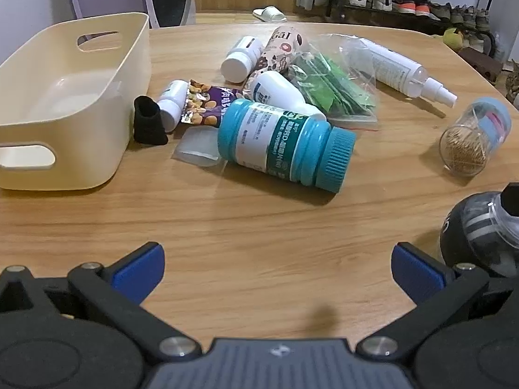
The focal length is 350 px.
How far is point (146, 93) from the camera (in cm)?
31.8
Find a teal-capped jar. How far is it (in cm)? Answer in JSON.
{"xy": [279, 142], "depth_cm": 22.4}
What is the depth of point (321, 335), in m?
0.169
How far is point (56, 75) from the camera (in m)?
0.330
